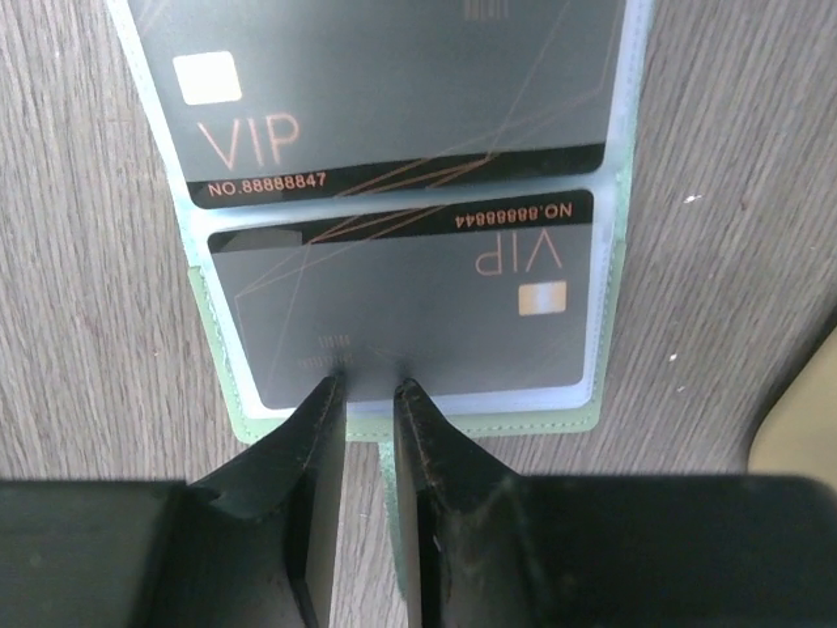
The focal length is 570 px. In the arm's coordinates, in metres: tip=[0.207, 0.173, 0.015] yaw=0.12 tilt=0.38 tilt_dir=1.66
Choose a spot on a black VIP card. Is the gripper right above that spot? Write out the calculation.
Black VIP card: at (428, 293)
Going straight down, the gripper lands at: (366, 388)
Gap right in the picture ~ 0.015 m
Gap up in the picture ~ 0.028 m
Picture right, in the arm's axes = (cos(yaw), sin(yaw)) = (cos(0.12), sin(0.12)) = (0.993, 0.120)
Picture up, in the arm's axes = (-sin(yaw), cos(yaw)) = (-0.120, 0.993)
Move = gap right * picture right + gap up * picture up = 0.015 * (0.993, 0.120) + 0.028 * (-0.120, 0.993) = (0.012, 0.030) m
New position = tip + move = (0.207, 0.173) + (0.012, 0.030) = (0.219, 0.203) m
Distance to move = sqrt(0.012**2 + 0.030**2) = 0.032 m
Lined up (within 0.02 m)? 0.032 >= 0.02, so no
